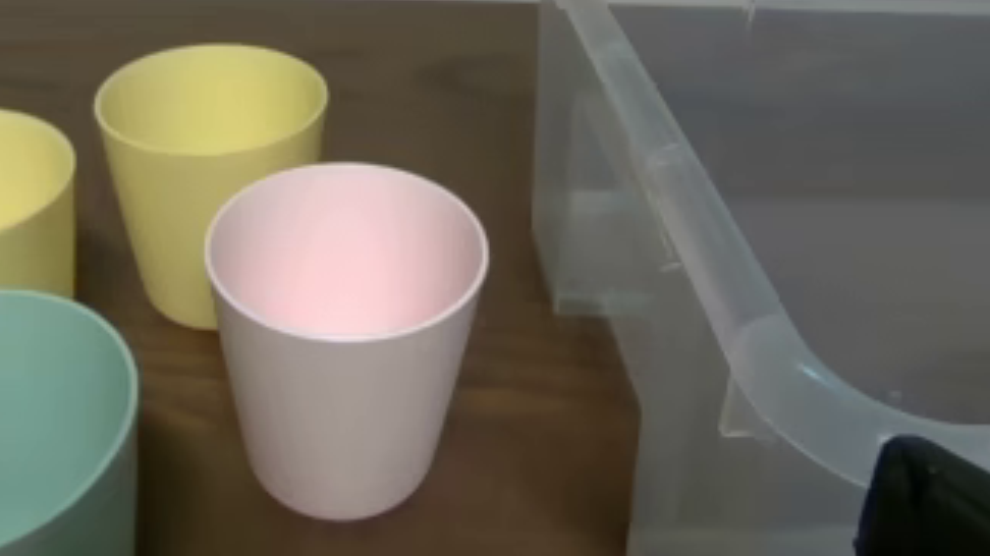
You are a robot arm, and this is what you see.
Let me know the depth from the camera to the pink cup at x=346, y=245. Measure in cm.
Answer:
30.5cm.
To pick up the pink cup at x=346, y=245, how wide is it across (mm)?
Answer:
61mm.
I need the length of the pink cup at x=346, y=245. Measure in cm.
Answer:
10.0cm.
